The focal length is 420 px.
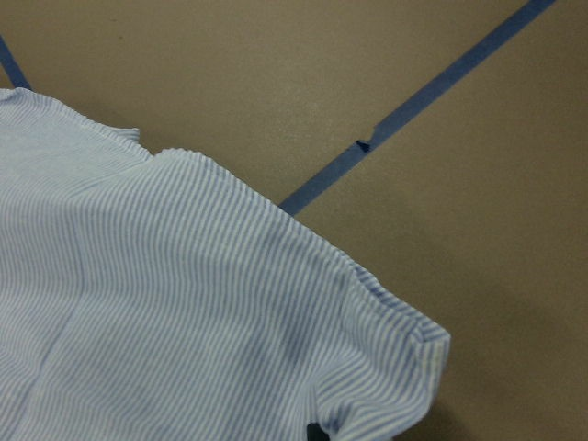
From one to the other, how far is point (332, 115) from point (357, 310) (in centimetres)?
10.2

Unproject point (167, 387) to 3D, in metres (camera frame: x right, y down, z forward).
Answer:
(-0.053, 0.069, 0.175)

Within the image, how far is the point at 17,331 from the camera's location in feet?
0.641

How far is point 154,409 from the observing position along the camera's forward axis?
6.83 inches

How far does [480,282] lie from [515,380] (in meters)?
0.037

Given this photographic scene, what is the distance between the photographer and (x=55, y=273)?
19.8 cm

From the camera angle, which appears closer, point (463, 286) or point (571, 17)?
point (463, 286)

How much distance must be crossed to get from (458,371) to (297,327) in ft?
0.216

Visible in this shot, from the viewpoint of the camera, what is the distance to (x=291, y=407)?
17.6 cm

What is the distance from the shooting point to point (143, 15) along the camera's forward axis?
0.294 m

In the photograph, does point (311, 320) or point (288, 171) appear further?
point (288, 171)

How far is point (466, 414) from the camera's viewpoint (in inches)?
5.99

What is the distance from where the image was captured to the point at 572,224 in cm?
17.0

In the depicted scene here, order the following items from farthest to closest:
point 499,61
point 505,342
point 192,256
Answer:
point 499,61 > point 192,256 > point 505,342

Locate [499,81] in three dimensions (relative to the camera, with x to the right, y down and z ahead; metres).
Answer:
(0.098, -0.067, 0.205)

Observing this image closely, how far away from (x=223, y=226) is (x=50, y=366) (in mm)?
97

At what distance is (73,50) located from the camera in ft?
0.973

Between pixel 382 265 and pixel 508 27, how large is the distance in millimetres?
143

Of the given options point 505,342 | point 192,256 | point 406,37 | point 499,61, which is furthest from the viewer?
point 406,37

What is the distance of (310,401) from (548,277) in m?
0.106

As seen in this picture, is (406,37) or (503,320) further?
(406,37)

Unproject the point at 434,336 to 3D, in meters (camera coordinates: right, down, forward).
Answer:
(0.055, 0.046, 0.167)

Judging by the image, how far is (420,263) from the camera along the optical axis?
0.177 meters
